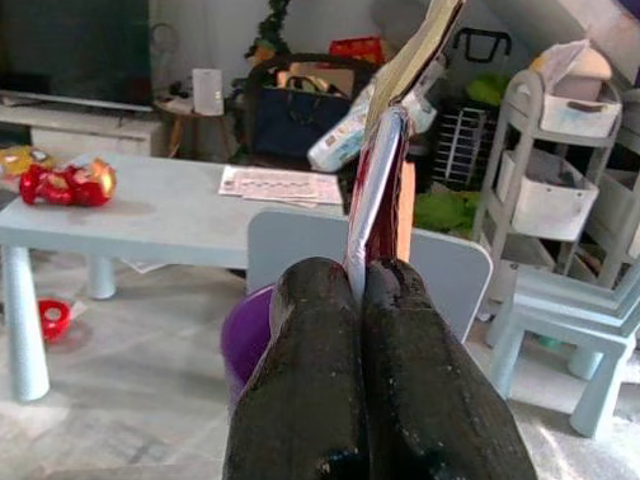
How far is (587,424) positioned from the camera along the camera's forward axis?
1297 millimetres

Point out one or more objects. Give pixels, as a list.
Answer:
- carton (410,59)

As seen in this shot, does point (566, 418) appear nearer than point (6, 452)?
No

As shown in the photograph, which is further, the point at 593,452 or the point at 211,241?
the point at 593,452

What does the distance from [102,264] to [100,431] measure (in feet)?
1.815

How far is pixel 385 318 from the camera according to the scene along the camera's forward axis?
0.074 metres

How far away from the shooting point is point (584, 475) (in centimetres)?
119.2

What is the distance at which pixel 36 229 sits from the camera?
98.4 centimetres

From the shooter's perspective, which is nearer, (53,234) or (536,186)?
(53,234)

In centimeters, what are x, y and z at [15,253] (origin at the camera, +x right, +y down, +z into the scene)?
(-61.0, 2.7, 102.5)

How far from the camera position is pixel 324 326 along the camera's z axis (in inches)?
2.82

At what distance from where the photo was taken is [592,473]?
1.203 m

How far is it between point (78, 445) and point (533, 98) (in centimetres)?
144.5

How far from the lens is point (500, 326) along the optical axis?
1.491m

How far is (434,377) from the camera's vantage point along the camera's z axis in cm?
6.3

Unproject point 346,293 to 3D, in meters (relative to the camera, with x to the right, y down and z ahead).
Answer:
(0.004, 0.009, 0.082)

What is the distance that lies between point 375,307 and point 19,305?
119.2 cm

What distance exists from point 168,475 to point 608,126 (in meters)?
1.427
